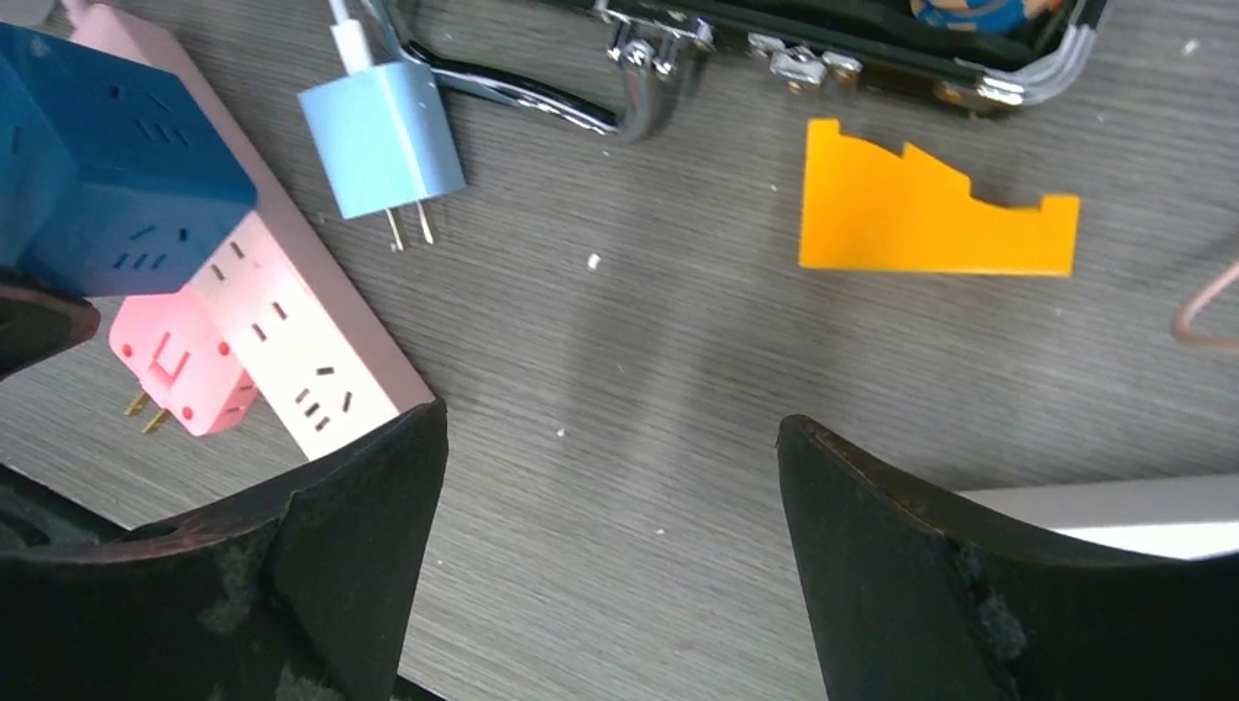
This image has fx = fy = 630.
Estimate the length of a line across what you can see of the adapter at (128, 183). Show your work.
Physical size ≈ 7.6 cm
Endpoints: (128, 60), (128, 294)
Apparent size = 294 - 60 = 234 px
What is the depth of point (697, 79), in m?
0.20
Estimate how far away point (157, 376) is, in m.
0.26
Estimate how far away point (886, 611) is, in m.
0.09
